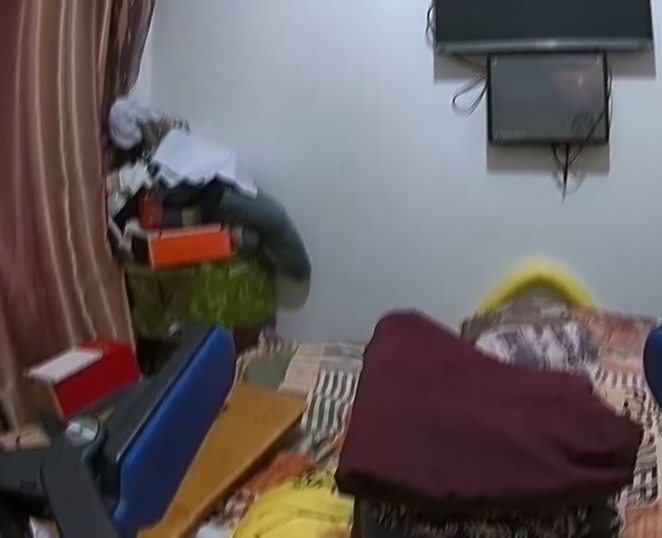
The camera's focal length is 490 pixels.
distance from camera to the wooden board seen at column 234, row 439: 81.5 centimeters
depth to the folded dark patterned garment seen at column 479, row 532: 39.8 centimeters
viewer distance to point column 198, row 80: 192.7 centimeters
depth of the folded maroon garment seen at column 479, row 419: 40.3 centimeters
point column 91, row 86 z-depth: 160.4 centimeters
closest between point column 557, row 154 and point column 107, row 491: Point column 107, row 491
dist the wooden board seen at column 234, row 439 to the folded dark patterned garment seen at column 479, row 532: 51.4 centimeters
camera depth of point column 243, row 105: 185.9 centimeters
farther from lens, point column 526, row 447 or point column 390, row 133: Point column 390, row 133
